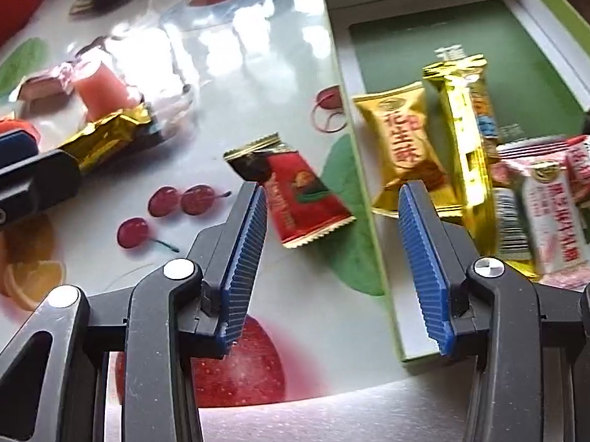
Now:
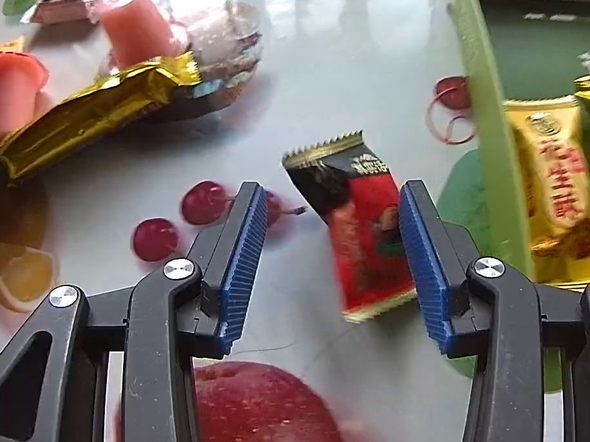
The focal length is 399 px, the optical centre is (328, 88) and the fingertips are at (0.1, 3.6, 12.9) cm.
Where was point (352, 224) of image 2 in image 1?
[276, 185]
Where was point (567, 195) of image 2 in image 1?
[407, 146]
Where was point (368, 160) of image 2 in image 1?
[282, 147]
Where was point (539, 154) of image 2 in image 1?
[383, 124]
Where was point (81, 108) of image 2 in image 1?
[71, 150]
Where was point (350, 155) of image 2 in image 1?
[271, 147]
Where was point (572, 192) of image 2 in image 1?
[411, 144]
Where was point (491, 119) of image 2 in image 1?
[345, 107]
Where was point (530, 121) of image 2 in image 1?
[379, 104]
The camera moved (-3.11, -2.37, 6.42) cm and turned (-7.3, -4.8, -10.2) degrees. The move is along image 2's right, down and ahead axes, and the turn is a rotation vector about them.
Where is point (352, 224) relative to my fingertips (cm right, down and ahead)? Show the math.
Match in image 1: (276, 185)
Lens distortion: small
Without the rotation = (276, 185) rotated by (7.3, 4.8, 10.2) degrees = (299, 125)
Parallax in y = 125 − 224 = -99 px
Pixels from centre = 125 − 88 = 37 px
Depth = (focal length × move down − pixels from centre × move ahead) / parallax = (399 × (-2.37) − 37 × 6.42) / (-99) = (-945.63 − 237.54) / (-99) = -1183.17 / (-99) = 12.0 cm
Right of the camera ≈ 0.8 cm
Down from the camera ≈ 4.2 cm
From the fingertips = (right, down, depth) − fingertips = (0.8, 4.2, 12.0) − (0.1, 3.6, 12.9) = (0.7, 0.6, -0.9) cm
Is that point where the fingertips would close? yes
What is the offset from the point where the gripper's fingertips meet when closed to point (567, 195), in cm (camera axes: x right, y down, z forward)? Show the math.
Match in image 1: (407, 146)
Lens distortion: too large to triangulate
Depth by eye ≈ 11.0 cm
Right of the camera ≈ 7.8 cm
Down from the camera ≈ 3.5 cm
From the fingertips = (right, down, depth) − fingertips = (7.8, 3.5, 11.0) − (0.1, 3.6, 12.9) = (7.7, -0.1, -1.9) cm
Is that point where the fingertips would close? no
